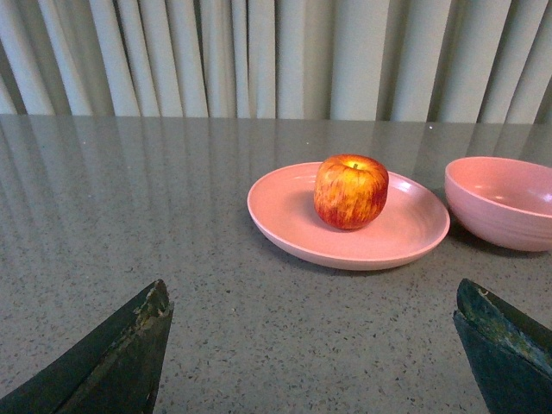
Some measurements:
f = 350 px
Query: Pushing it away from the image centre, which direction does the plate at x=412, y=223 go: left or right?
Result: right
Query: Which of the gripper's sides, right or left, faces away from the apple from the wrist camera's view?
Result: left
